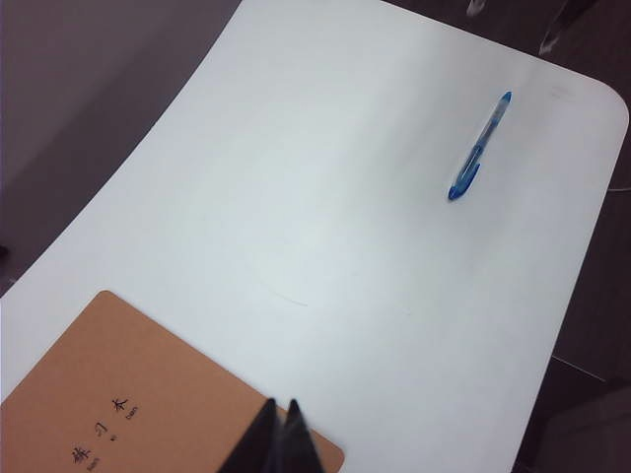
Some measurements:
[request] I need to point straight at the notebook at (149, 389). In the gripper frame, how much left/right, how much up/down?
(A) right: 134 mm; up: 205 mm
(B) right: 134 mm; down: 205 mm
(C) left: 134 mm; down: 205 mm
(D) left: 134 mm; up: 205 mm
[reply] C
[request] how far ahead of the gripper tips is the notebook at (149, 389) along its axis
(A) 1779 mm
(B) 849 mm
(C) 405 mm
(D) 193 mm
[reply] D
